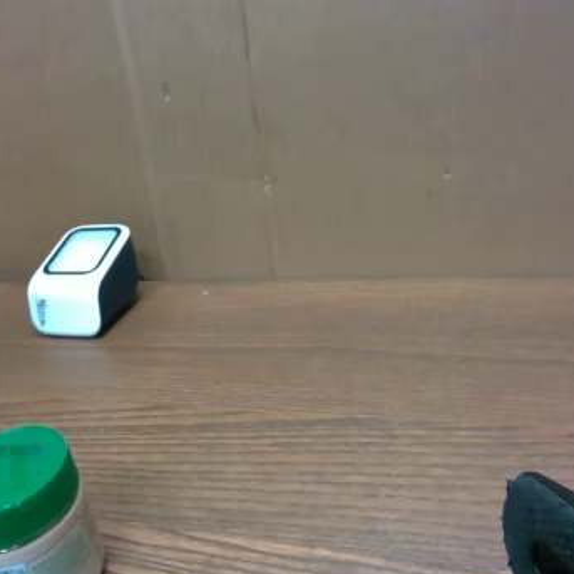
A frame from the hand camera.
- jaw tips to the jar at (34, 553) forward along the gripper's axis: 11.3 cm
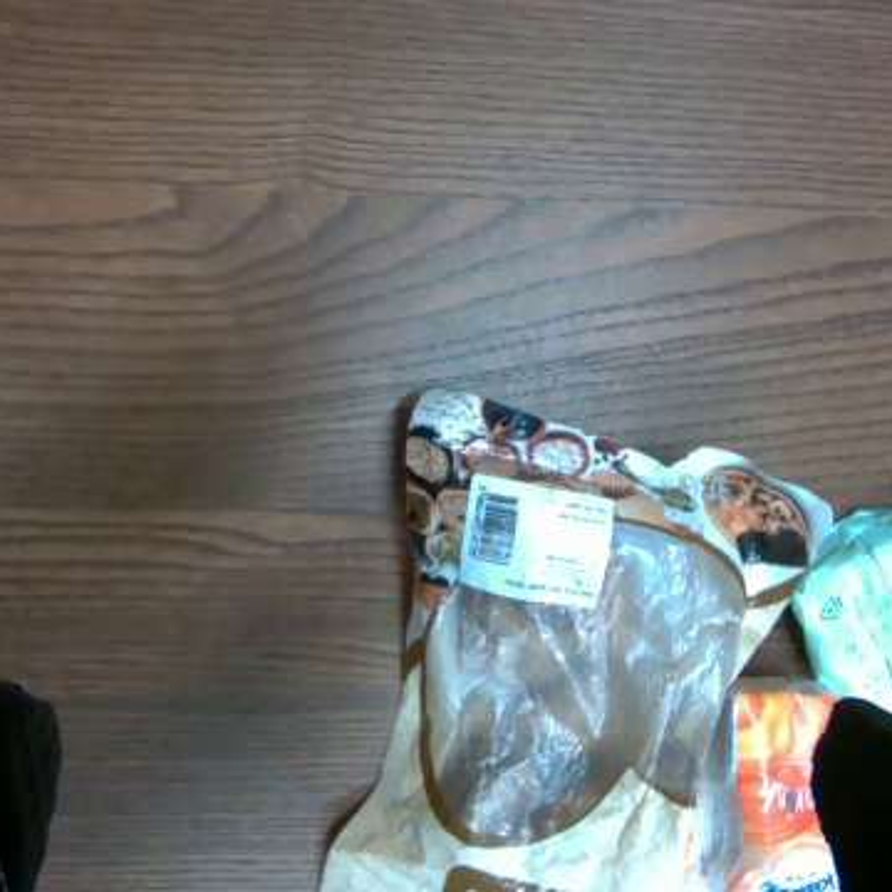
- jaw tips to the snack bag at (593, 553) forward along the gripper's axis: 15.6 cm
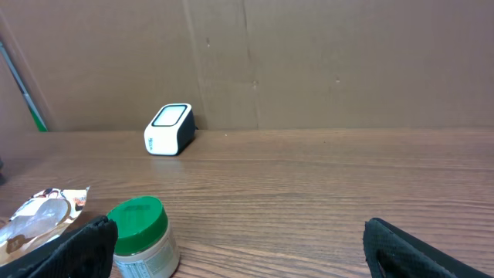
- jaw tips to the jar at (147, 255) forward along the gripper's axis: 11.3 cm
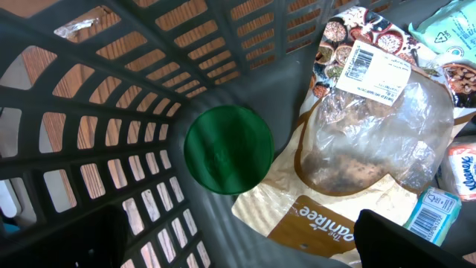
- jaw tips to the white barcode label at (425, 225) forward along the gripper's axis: 6.7 cm
